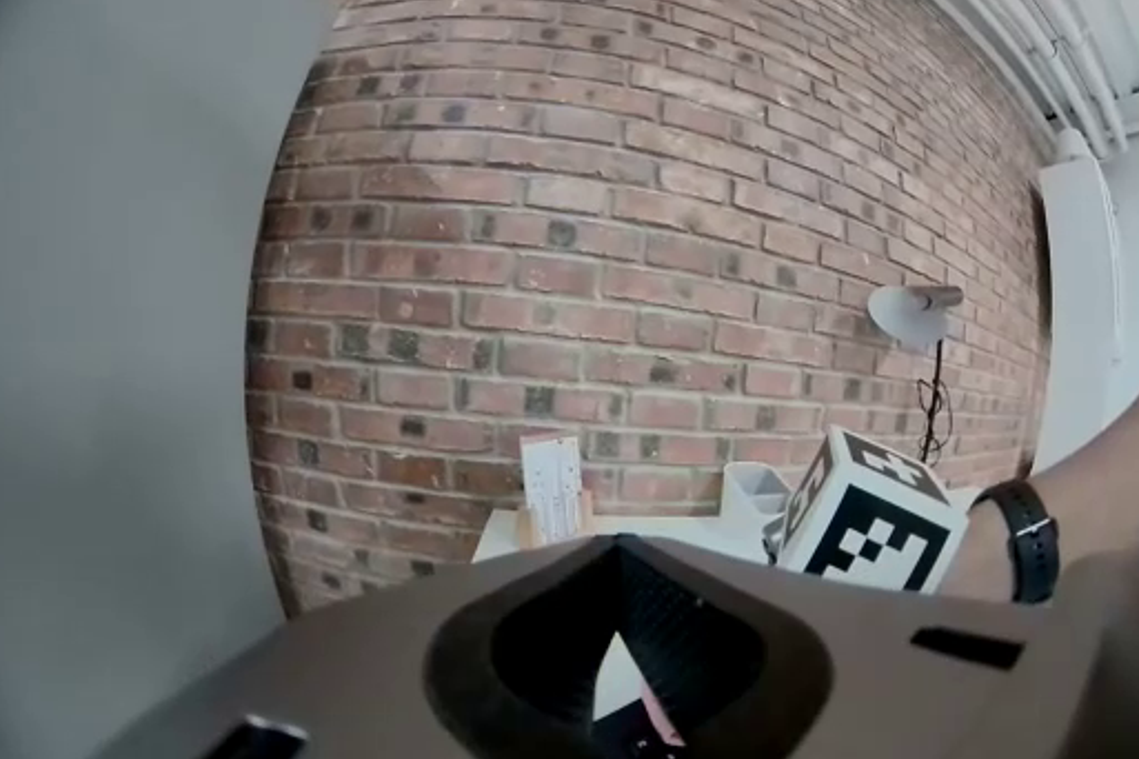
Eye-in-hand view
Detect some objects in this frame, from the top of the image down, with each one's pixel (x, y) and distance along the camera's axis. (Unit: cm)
white paper card: [551, 464], 40.1 cm
white plastic container: [753, 496], 45.7 cm

